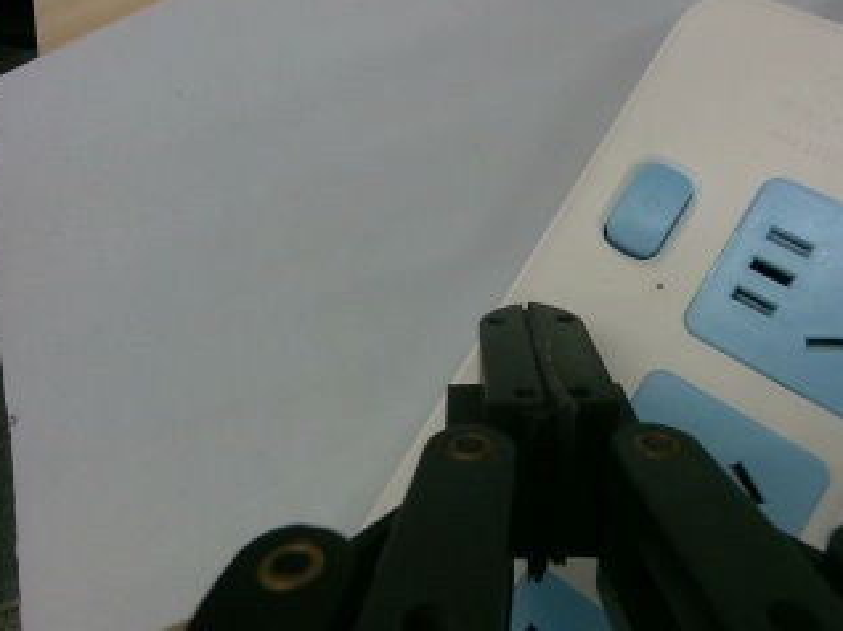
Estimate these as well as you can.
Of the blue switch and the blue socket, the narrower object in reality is the blue switch.
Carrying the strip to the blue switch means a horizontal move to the left in the frame.
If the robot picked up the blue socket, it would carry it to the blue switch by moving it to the left in the frame.
